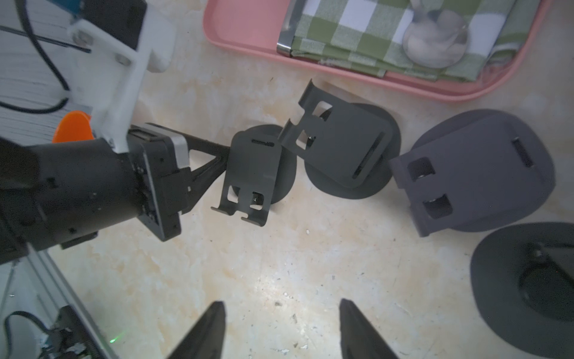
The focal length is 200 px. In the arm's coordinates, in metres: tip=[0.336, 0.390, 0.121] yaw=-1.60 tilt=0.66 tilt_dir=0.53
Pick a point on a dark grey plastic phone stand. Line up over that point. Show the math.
Dark grey plastic phone stand: at (251, 169)
Spot straight below the gripper: (326, 257)
Offset right in the picture ≈ -0.069 m
Offset up in the picture ≈ 0.080 m
Picture right, in the arm's axes = (cos(yaw), sin(yaw)) = (cos(-1.60), sin(-1.60)) = (-0.029, -1.000)
Picture up, in the arm's axes = (-sin(yaw), cos(yaw)) = (1.000, -0.029)
Move = offset right · picture right + offset up · picture up = -0.069 · (-0.029, -1.000) + 0.080 · (1.000, -0.029) = (0.082, 0.067) m
New position = tip + move = (0.336, 0.390) + (0.082, 0.067) = (0.418, 0.457) m
Length of the move = √(0.082² + 0.067²) = 0.106 m
Lined up already (within 0.02 m)? 0.106 ≥ 0.02, so no
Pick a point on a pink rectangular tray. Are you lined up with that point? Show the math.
Pink rectangular tray: at (245, 27)
Spot straight below the gripper: (326, 257)
Offset right in the picture ≈ -0.090 m
Offset up in the picture ≈ 0.242 m
Picture right, in the arm's axes = (cos(yaw), sin(yaw)) = (cos(-1.60), sin(-1.60)) = (-0.029, -1.000)
Picture up, in the arm's axes = (-sin(yaw), cos(yaw)) = (1.000, -0.029)
Move = offset right · picture right + offset up · picture up = -0.090 · (-0.029, -1.000) + 0.242 · (1.000, -0.029) = (0.245, 0.083) m
New position = tip + move = (0.336, 0.390) + (0.245, 0.083) = (0.581, 0.473) m
Length of the move = √(0.245² + 0.083²) = 0.259 m
Lined up (within 0.02 m)? 0.259 ≥ 0.02, so no
